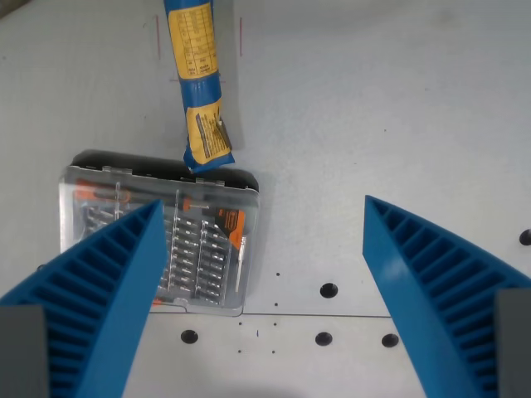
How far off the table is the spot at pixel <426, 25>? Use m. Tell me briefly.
Relative to the table, the height of the spot at pixel <426, 25> is 0.000 m.
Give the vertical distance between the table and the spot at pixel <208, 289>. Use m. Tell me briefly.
Measured up from the table, the spot at pixel <208, 289> is at 0.024 m.
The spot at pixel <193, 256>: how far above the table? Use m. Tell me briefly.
The spot at pixel <193, 256> is 0.023 m above the table.
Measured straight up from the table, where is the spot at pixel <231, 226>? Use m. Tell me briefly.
Relative to the table, the height of the spot at pixel <231, 226> is 0.025 m.
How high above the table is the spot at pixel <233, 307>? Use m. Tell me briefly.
The spot at pixel <233, 307> is 0.024 m above the table.
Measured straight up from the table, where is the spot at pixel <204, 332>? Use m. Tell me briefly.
The spot at pixel <204, 332> is 0.000 m above the table.
